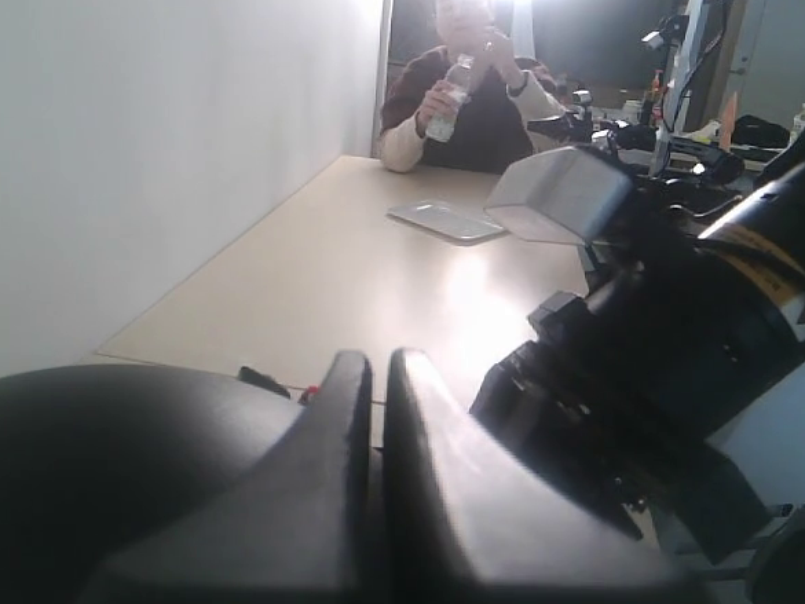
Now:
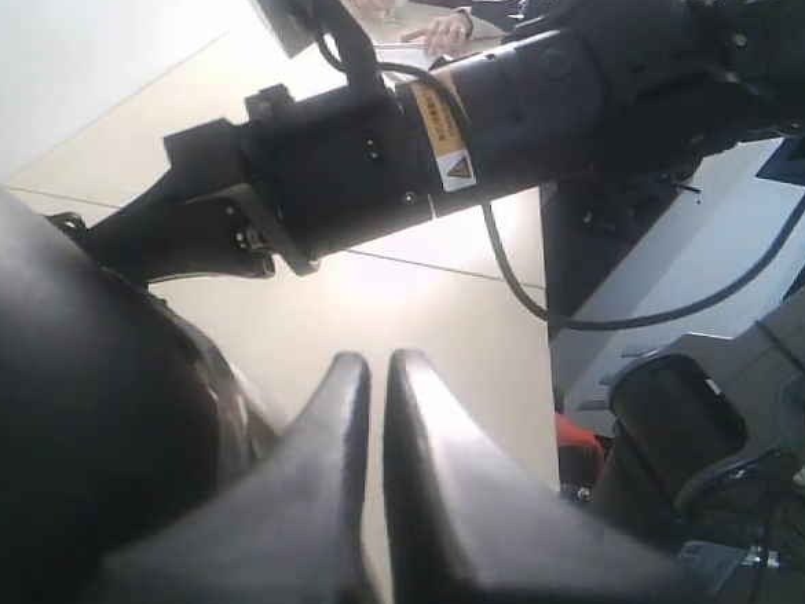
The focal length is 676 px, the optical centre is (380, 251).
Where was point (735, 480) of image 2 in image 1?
out of view
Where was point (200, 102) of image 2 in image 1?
[272, 278]
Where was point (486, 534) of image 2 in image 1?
on the gripper
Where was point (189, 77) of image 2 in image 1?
[260, 256]
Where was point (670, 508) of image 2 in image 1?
out of view
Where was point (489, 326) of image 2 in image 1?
hidden
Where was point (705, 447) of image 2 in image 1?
out of view
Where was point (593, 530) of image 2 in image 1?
on the gripper
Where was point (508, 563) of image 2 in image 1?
on the gripper
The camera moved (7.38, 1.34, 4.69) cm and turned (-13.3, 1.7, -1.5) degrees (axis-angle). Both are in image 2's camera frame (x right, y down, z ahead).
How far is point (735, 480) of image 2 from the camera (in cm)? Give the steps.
Same point in image 1: out of view, so can't triangulate
Depth ≈ 35.4 cm
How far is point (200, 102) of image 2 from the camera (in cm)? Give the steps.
Same point in image 1: (272, 278)
Lens distortion: small
Corrected for the turn = (272, 278) rotated by (13.3, -1.7, 1.5) degrees = (250, 116)
Parallax in x = 250 − 200 = 50 px
Pixels from centre = 250 − 380 = -130 px
Depth = (focal length × move right − pixels from centre × move ahead) ÷ parallax = (676 × 7.38 − (-130) × 4.69) ÷ 50 = (4988.88 − (-609.7)) ÷ 50 = 5598.58 ÷ 50 = 112.0 cm
